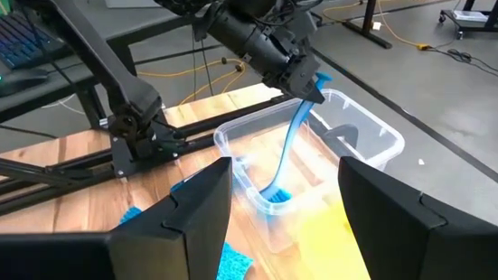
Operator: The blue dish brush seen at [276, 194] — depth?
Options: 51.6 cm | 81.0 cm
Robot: 51.6 cm
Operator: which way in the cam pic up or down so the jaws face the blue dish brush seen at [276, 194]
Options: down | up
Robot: down
